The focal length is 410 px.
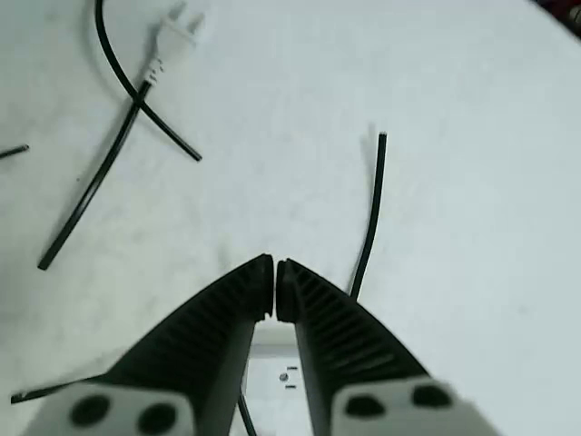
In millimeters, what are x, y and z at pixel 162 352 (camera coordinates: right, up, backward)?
(-26, -30, -89)

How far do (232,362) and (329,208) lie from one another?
192 millimetres

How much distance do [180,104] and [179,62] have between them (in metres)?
0.025

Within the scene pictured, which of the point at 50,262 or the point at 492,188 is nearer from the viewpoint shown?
the point at 50,262

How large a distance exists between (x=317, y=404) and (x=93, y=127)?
0.217m

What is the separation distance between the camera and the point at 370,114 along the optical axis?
11.14 inches

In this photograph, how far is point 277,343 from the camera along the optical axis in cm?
27.3

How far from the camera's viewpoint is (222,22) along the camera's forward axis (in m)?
0.258

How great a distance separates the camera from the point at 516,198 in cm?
31.3

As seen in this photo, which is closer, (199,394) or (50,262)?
(199,394)

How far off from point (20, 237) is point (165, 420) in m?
0.214

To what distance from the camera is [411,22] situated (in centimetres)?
28.7

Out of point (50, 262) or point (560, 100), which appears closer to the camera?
point (50, 262)

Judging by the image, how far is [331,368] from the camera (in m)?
0.086

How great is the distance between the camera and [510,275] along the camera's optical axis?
1.030 feet

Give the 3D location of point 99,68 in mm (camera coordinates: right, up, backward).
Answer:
(-108, 84, -242)

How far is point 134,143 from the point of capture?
249mm
